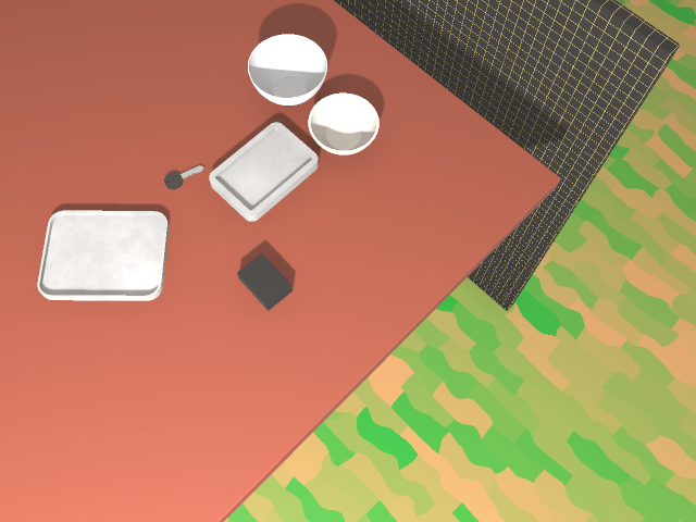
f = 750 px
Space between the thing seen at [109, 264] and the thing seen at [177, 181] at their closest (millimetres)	39
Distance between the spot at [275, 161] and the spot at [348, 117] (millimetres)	118
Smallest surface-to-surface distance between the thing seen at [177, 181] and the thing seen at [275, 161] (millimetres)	18
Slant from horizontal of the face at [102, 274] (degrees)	0
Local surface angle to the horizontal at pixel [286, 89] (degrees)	0
